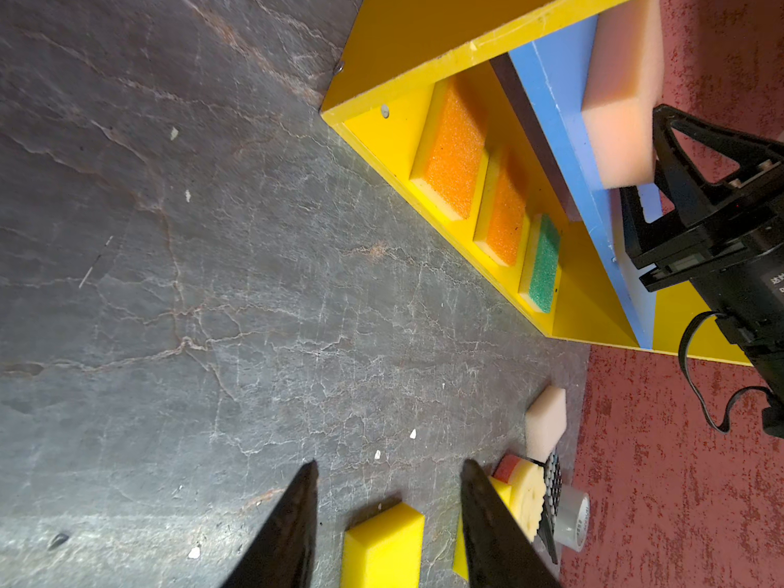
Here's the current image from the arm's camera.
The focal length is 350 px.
Suppose a depth-based mist overlay is applied to the picture. Which of the orange sponge located at (450, 162) or the green-topped sponge located at (539, 274) would be hidden more by the mist?
a) the orange sponge
b) the green-topped sponge
b
If the image were displayed upside down on a monitor, which of the orange sponge located at (450, 162) or the green-topped sponge located at (539, 274) would a viewer see further down the screen?
a) the orange sponge
b) the green-topped sponge
a
Reading the photo as a north-up map, which of the orange sponge located at (450, 162) or the green-topped sponge located at (539, 274) would you reach first when walking in from its northern edge?
a) the orange sponge
b) the green-topped sponge
a
